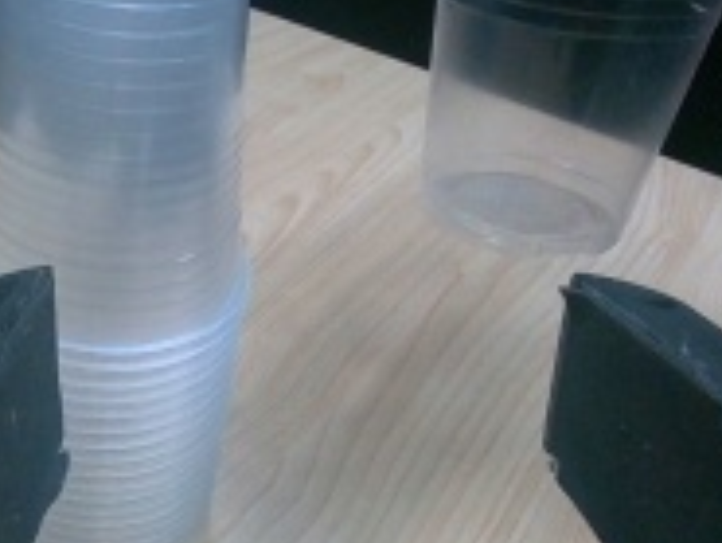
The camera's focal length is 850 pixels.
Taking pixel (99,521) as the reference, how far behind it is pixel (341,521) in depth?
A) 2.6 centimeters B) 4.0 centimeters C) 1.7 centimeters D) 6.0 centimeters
D)
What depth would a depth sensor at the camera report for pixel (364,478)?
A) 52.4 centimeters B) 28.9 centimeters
B)
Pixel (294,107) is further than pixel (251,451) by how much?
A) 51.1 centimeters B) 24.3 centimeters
B)
